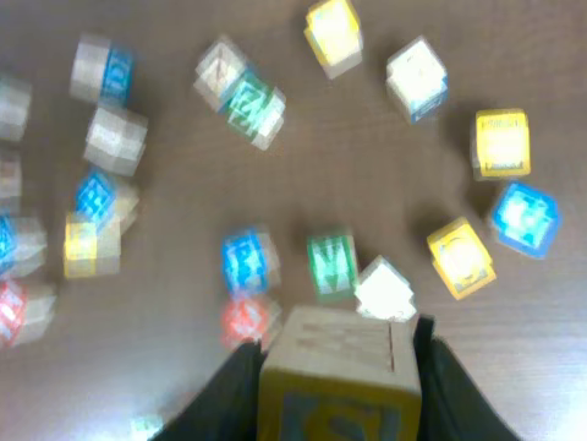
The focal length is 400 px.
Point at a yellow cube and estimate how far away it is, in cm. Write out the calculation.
Location: (462, 259)
Opposite edges: (438, 271), (482, 245)
Size in the image = √((482 − 438)² + (271 − 245)²) = 51 px
Actual size ≈ 3.3 cm
Distance = focal length × actual size / size in the image = 400 × 3.3 / 51 = 25.9 cm
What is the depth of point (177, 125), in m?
0.341
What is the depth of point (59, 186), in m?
0.366
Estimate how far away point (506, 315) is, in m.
0.284
